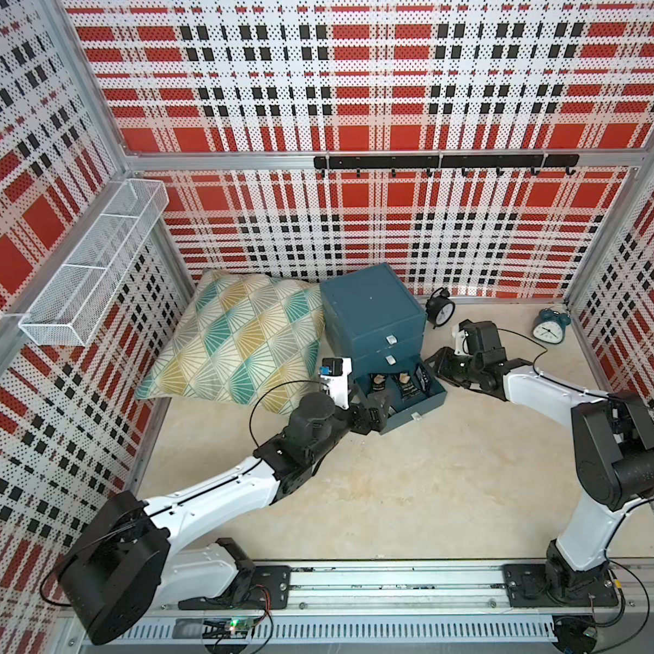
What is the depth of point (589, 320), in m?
1.20
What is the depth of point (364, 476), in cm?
88.9
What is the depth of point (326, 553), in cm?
79.6
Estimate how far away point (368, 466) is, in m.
0.91
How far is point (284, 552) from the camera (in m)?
0.80
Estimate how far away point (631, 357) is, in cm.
101.3
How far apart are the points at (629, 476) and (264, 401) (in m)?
0.70
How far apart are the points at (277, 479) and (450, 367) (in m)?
0.45
